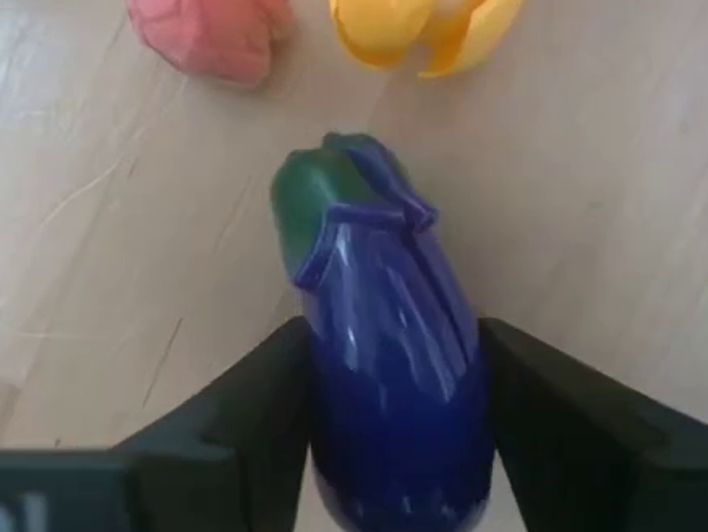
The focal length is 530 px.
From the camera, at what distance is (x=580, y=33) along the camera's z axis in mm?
98

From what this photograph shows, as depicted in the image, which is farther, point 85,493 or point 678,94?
point 678,94

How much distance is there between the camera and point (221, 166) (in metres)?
0.108

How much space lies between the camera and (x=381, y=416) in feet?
0.270

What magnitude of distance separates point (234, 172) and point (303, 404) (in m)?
0.051

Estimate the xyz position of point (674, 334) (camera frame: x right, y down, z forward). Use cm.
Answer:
(6.2, 1.3, 10.3)

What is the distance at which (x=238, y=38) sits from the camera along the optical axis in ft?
0.287

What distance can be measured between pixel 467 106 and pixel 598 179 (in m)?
0.028

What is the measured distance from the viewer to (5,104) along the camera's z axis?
0.112 metres

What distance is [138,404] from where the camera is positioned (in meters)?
0.117

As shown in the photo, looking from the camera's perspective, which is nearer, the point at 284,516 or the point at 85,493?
the point at 85,493

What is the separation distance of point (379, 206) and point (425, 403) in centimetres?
3.2

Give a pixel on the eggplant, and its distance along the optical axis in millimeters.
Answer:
(384, 372), 82 millimeters

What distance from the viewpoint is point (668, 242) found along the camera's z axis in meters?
0.101

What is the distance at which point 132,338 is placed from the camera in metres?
0.115

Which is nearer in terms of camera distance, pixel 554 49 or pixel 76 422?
pixel 554 49

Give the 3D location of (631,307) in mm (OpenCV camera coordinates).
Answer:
(53, 8, 103)

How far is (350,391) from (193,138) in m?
0.062
